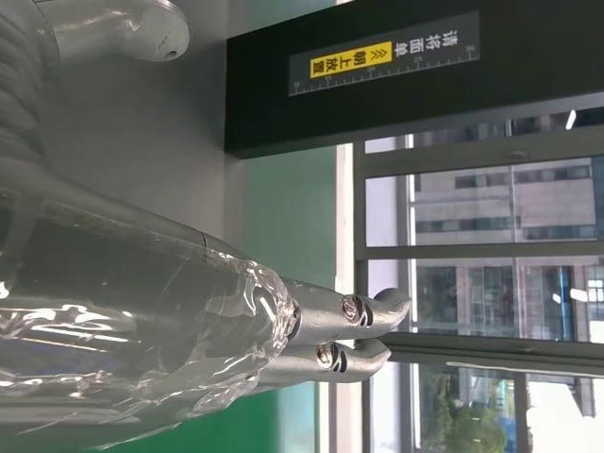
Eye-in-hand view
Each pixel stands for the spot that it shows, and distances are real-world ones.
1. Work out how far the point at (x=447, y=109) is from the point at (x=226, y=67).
275 mm
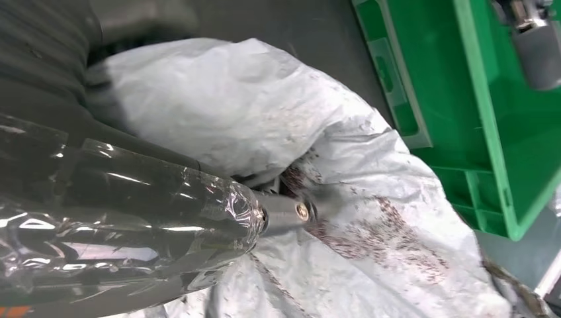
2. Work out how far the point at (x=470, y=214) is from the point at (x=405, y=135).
98 mm
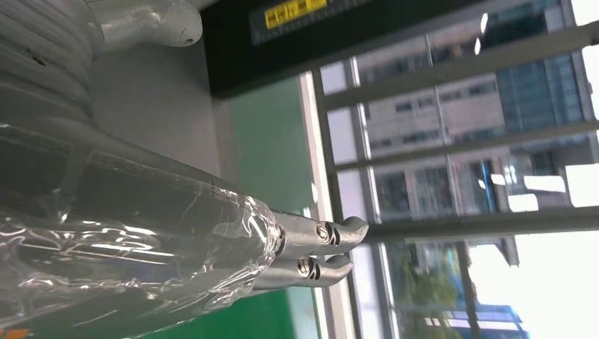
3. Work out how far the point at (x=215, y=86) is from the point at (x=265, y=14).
128 mm
